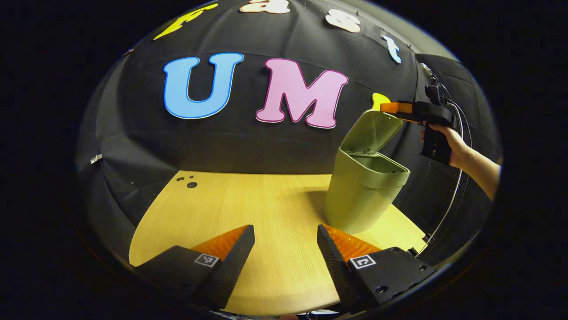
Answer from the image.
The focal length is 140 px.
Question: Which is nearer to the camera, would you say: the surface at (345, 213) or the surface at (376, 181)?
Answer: the surface at (376, 181)

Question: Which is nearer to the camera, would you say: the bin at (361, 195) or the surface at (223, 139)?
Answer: the bin at (361, 195)

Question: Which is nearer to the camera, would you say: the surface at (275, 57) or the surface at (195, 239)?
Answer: the surface at (195, 239)

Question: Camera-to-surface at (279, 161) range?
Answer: about 26.9 inches

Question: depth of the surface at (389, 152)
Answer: about 28.8 inches

